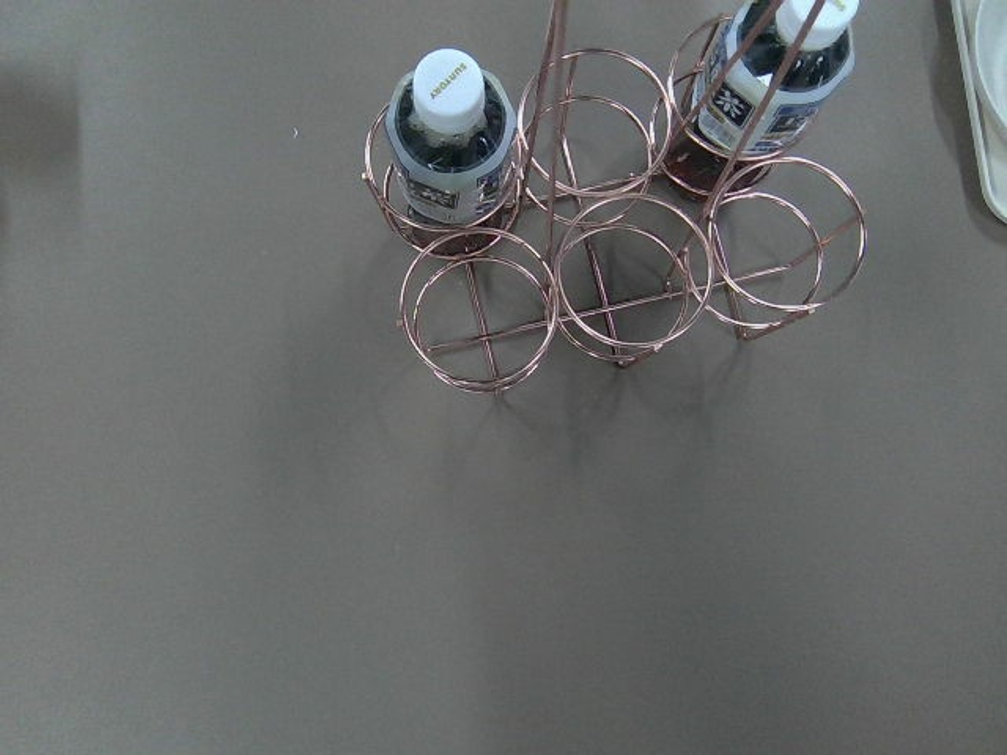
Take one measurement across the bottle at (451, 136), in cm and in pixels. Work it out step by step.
True span ~ 5.8 cm
Endpoints: (392, 150), (515, 123)
Apparent span = sqrt((515 - 392)**2 + (150 - 123)**2) = 126 px
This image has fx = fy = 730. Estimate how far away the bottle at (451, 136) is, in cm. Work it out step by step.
Depth = focal length * true span / apparent span = 730 * 5.8 / 126 = 33.6 cm
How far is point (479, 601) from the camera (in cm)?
48.7
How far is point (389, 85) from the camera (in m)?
0.523
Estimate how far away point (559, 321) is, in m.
0.499
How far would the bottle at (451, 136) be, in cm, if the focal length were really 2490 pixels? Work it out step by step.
Depth = focal length * true span / apparent span = 2490 * 5.8 / 126 = 114.6 cm
